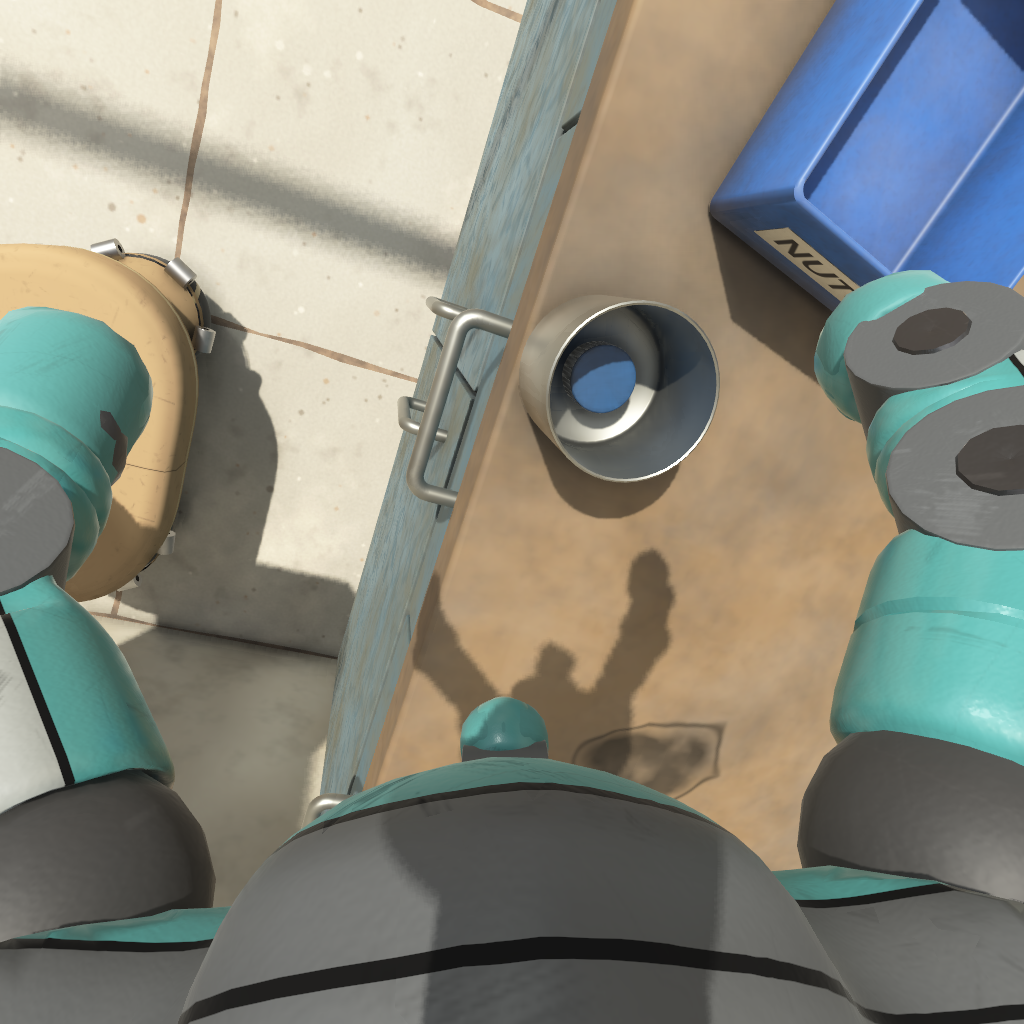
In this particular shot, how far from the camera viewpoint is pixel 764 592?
14.79 inches

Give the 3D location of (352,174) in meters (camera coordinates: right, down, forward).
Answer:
(-0.250, -0.528, 1.018)

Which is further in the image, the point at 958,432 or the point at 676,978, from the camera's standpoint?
the point at 958,432

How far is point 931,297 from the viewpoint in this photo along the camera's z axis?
0.293ft

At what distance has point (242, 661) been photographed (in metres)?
1.20

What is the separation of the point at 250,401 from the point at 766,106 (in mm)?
995

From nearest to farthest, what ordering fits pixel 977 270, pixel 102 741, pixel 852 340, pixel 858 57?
pixel 102 741 < pixel 852 340 < pixel 858 57 < pixel 977 270

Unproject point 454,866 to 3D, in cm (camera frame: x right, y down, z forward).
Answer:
(-0.3, 1.6, 2.9)

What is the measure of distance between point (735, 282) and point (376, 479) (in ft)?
3.13

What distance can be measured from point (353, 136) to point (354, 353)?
327 millimetres

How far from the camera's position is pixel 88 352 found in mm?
89

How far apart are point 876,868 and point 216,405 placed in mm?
1194

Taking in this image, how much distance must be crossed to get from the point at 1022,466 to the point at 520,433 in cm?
25.8

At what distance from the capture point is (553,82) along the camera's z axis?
0.52 m

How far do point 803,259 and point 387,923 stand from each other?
30.9 cm

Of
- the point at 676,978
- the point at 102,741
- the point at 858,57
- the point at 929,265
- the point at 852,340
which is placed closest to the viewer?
the point at 676,978

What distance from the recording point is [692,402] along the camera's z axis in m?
0.28

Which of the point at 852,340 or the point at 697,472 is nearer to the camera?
the point at 852,340

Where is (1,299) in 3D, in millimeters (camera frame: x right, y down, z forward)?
(-607, -253, 773)

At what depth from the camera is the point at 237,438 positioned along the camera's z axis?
1126 mm

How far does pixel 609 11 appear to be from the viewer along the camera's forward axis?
0.40 m

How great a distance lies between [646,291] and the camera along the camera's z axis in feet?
1.00
